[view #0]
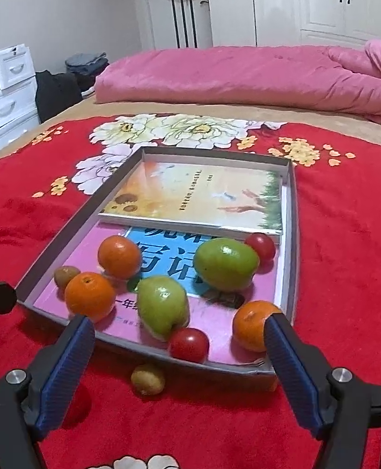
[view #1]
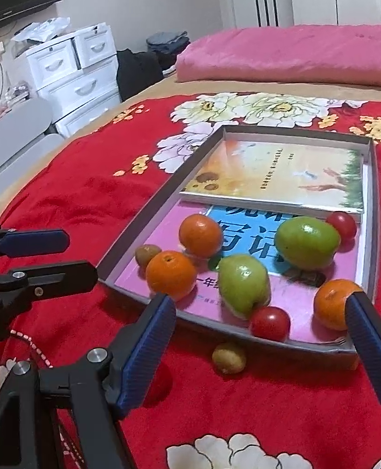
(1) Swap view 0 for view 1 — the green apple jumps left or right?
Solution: right
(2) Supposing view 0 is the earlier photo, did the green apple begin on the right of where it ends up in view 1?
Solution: no
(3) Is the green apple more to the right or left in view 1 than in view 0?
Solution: right
